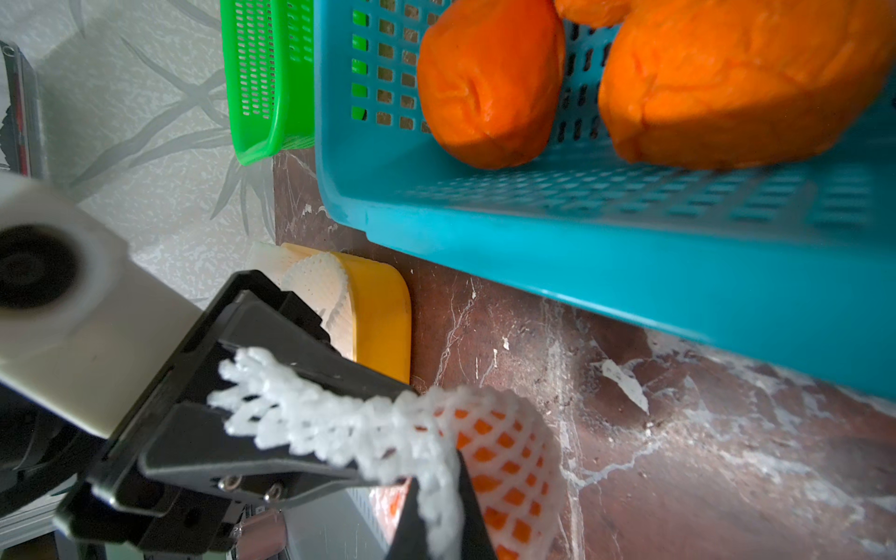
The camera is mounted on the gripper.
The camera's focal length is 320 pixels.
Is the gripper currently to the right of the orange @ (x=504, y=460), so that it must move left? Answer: Nope.
